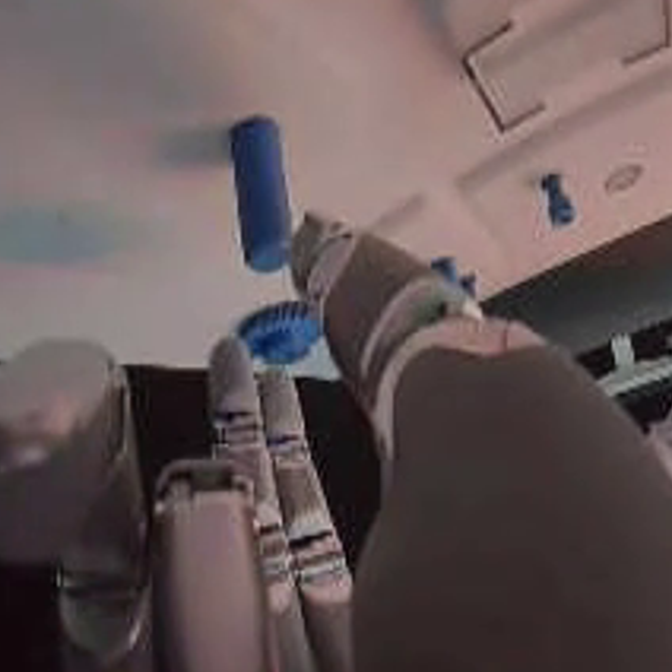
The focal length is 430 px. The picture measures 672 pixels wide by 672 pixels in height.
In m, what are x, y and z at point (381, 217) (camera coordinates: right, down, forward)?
(0.022, -0.049, 0.217)

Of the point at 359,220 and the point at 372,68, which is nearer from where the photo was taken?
the point at 372,68

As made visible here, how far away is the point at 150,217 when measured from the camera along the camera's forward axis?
16.2 cm

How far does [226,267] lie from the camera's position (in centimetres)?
21.9

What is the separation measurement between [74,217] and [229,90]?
0.225ft

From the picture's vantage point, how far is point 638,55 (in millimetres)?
116

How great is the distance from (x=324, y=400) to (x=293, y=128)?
1.151 feet

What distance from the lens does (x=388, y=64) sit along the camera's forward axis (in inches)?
5.51

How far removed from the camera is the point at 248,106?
0.444 ft

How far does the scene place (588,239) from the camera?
280 mm

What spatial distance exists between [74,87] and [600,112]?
197 mm

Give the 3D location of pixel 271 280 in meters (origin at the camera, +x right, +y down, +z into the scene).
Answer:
(-0.037, -0.026, 0.246)

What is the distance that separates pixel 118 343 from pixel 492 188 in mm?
227

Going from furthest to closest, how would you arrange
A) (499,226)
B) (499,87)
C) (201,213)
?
(499,226)
(201,213)
(499,87)

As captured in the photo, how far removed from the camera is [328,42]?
127 mm

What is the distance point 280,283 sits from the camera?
25.3 centimetres

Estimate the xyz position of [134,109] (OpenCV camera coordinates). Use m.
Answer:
(-0.061, -0.057, 0.120)

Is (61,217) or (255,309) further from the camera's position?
(255,309)

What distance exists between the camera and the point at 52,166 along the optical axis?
0.122 m

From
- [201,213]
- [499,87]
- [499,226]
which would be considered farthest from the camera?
[499,226]

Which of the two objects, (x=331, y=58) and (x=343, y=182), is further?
(x=343, y=182)

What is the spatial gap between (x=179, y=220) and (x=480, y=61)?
120 mm

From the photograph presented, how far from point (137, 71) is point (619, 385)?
5.692 ft
